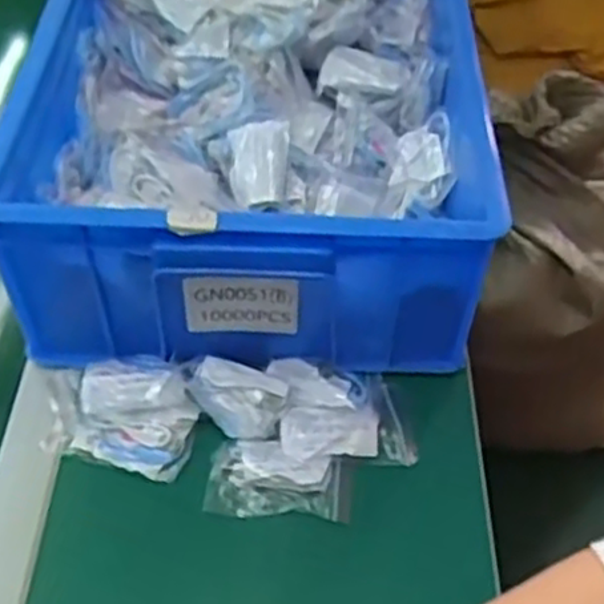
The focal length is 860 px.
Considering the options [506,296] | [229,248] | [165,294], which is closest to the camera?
[229,248]

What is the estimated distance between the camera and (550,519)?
1467mm

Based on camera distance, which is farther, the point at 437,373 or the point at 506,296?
the point at 506,296

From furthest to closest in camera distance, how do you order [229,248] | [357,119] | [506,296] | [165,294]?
[506,296] > [357,119] > [165,294] > [229,248]

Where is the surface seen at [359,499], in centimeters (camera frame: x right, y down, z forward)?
(4.0, 13.6, 59.2)

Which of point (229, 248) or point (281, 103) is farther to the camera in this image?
point (281, 103)

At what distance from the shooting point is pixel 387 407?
2.072 feet

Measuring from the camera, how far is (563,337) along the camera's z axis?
1.124m

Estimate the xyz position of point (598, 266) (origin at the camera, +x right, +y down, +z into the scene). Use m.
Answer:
(0.413, -0.049, 1.164)

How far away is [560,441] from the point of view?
1.400 m

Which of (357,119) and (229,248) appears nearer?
(229,248)

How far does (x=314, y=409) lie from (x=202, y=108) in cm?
27.7

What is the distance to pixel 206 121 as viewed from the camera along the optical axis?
717 millimetres

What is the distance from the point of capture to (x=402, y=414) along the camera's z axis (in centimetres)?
63.4

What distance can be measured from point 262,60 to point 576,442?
970mm

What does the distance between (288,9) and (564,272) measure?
59.3 cm

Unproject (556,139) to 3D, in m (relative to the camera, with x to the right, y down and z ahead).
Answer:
(0.360, -0.230, 1.179)

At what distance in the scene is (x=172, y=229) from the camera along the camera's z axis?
1.757 feet

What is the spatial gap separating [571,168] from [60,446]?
88.1 centimetres

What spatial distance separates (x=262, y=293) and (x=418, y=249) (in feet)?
0.400

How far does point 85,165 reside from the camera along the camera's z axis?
66.6 cm

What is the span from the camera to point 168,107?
721mm

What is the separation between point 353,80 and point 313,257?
9.15 inches
